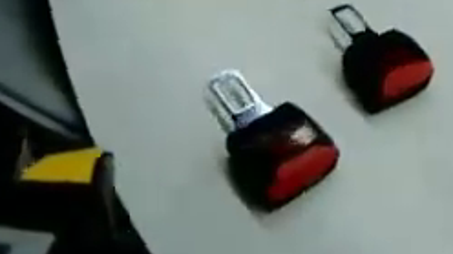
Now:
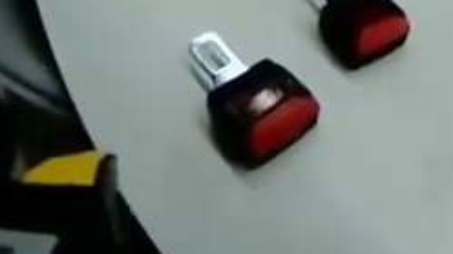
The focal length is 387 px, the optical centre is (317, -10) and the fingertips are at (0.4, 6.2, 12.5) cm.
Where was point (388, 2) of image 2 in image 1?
[412, 45]
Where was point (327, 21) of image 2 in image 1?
[351, 61]
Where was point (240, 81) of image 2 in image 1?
[261, 124]
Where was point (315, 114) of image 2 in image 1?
[334, 160]
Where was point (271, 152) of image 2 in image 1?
[289, 195]
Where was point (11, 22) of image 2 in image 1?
[25, 38]
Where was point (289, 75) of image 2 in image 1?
[310, 121]
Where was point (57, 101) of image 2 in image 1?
[73, 127]
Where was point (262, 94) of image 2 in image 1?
[282, 138]
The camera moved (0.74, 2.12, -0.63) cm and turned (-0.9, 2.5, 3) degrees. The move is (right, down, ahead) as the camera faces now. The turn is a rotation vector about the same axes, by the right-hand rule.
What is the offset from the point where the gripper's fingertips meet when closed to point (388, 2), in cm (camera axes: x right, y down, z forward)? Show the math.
Same point in image 1: (412, 45)
Lens distortion: small
With the camera's turn undone = (412, 45) rotated by (0.9, -2.5, -3) degrees = (397, 34)
Shift in y = 34 − 2 = 32 px
Pixels from centre = 34 − (-10) = 44 px
Depth = (focal length × move down − pixels from centre × move ahead) ÷ shift = (387 × 2.12 − 44 × (-0.63)) ÷ 32 = (820.44 − (-27.72)) ÷ 32 = 848.16 ÷ 32 = 26.5 cm
Right of the camera = (x − centre x) × depth ÷ focal length = (388 − 317) × 26.5 ÷ 387 = 4.9 cm
Down from the camera = (y − centre y) × depth ÷ focal length = (2 − (-10)) × 26.5 ÷ 387 = 0.8 cm
Offset = (right, down, depth) − fingertips = (4.9, 0.8, 26.5) − (0.4, 6.2, 12.5) = (4.5, -5.4, 14.0) cm
If I closed now, would that point be between the fingertips? no
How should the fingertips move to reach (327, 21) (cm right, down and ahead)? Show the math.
Same point in image 1: (351, 61)
Lens distortion: small
With the camera's turn undone = (351, 61) rotated by (0.9, -2.5, -3) degrees = (337, 53)
Shift in y = 53 − 21 = 32 px
Pixels from centre = 53 − (-10) = 63 px
Depth = (focal length × move down − pixels from centre × move ahead) ÷ shift = (387 × 2.12 − 63 × (-0.63)) ÷ 32 = (820.44 − (-39.69)) ÷ 32 = 860.13 ÷ 32 = 26.9 cm
Right of the camera = (x − centre x) × depth ÷ focal length = (327 − 317) × 26.9 ÷ 387 = 0.7 cm
Down from the camera = (y − centre y) × depth ÷ focal length = (21 − (-10)) × 26.9 ÷ 387 = 2.2 cm
Offset = (right, down, depth) − fingertips = (0.7, 2.2, 26.9) − (0.4, 6.2, 12.5) = (0.3, -4.0, 14.4) cm
If I closed now, would that point be between the fingertips? no
